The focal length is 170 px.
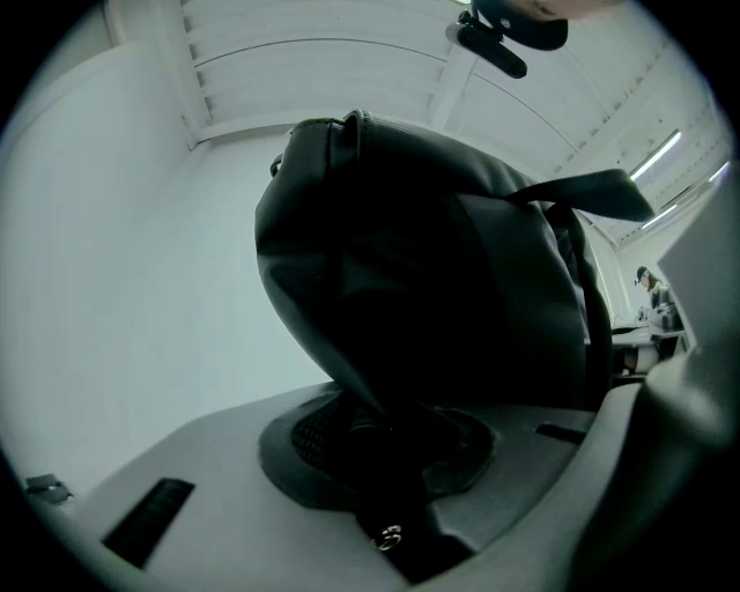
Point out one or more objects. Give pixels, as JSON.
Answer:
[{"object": "backpack", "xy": [439, 267]}]

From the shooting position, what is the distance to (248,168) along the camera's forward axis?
788 millimetres

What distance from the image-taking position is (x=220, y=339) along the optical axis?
527 millimetres
